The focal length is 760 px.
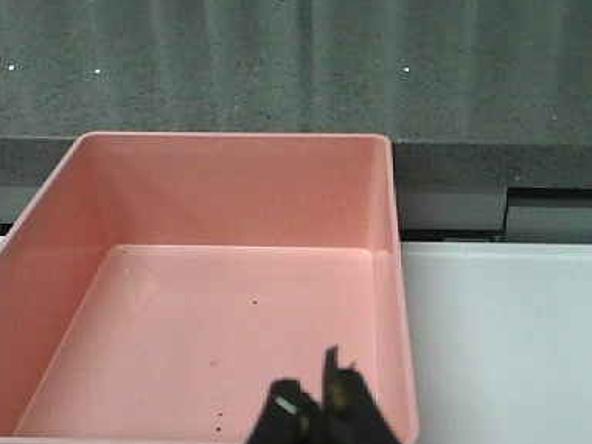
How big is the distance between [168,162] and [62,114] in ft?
0.393

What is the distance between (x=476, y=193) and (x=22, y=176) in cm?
37.2

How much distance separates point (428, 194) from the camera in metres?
0.632

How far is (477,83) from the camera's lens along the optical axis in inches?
27.69

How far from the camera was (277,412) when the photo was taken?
0.099m

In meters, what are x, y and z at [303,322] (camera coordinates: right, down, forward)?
(0.006, 0.072, 0.549)

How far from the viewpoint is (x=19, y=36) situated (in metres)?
0.835

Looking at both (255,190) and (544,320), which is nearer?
(544,320)

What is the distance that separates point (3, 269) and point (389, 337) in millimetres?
230

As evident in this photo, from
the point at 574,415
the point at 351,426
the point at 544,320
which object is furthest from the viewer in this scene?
the point at 544,320

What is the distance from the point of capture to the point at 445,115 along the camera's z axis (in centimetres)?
64.2

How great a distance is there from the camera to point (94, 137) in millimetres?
590

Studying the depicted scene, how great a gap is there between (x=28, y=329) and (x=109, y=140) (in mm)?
170

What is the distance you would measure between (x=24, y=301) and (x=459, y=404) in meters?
0.279

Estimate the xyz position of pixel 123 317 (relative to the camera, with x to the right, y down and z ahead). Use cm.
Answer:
(-12.5, 6.9, 55.6)

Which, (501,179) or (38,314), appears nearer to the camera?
(38,314)

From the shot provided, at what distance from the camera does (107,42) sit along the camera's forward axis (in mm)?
812

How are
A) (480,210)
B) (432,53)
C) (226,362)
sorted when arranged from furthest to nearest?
(432,53) > (480,210) > (226,362)

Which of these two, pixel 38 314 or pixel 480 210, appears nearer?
pixel 38 314

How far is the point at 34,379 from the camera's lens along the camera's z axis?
0.494 meters

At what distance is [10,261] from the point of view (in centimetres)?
46.4

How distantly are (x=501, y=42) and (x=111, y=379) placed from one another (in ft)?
1.745

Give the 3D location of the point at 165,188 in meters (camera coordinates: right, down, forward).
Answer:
(-0.104, -0.027, 0.610)
